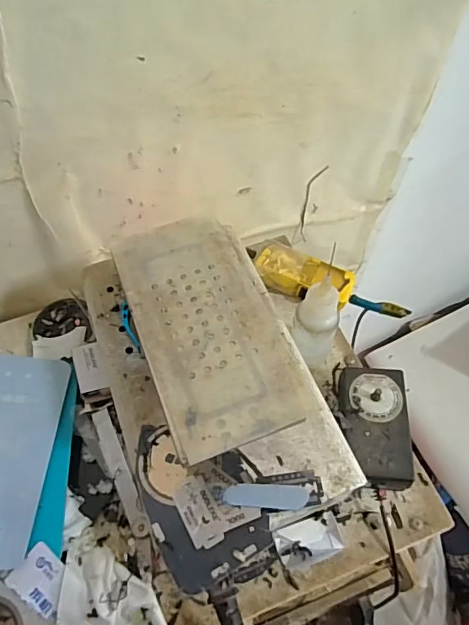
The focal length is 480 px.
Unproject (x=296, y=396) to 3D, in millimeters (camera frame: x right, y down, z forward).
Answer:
(35, 48, 277)

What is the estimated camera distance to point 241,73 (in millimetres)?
422

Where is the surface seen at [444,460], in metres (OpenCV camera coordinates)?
(0.378, 0.267, 0.872)

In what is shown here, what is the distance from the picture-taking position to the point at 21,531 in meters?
0.348

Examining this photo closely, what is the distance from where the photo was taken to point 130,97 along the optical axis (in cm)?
40.5

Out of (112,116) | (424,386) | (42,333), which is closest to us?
(112,116)

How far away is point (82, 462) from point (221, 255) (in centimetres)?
20.4

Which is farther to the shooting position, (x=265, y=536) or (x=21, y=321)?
(x=21, y=321)

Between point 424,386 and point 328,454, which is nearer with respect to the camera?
point 328,454

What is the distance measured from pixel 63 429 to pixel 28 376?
58mm

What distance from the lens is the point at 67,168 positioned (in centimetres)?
43.7

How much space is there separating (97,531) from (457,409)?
715 mm

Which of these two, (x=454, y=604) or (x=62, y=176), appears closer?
(x=62, y=176)

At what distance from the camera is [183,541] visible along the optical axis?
0.285m

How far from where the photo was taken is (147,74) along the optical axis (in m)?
0.396

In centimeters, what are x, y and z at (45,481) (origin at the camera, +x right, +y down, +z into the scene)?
(-14.5, 12.9, 36.7)

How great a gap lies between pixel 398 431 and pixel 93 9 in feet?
1.247

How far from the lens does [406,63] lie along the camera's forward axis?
47.6 cm

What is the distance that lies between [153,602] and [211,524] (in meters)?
0.090

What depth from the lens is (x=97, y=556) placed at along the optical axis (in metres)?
0.345

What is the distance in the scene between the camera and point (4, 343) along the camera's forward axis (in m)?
0.454

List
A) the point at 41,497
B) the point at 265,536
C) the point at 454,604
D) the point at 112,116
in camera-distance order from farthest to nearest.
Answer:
the point at 454,604, the point at 112,116, the point at 41,497, the point at 265,536

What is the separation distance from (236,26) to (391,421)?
0.335 m
